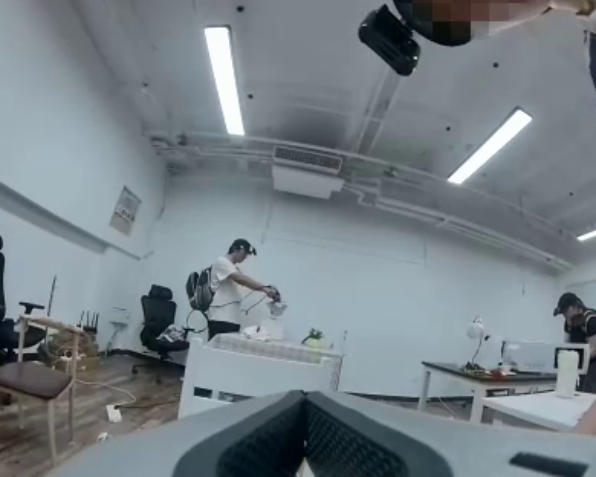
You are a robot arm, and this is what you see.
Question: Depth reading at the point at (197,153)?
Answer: approximately 3.24 m

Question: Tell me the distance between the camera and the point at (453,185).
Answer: approximately 3.46 m

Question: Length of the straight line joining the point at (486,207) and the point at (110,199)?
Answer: approximately 5.85 m

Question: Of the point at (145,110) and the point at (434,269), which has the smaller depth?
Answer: the point at (145,110)

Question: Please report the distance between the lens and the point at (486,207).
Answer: approximately 3.62 m

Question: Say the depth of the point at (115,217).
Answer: approximately 2.48 m

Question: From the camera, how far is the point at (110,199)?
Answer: approximately 2.36 m

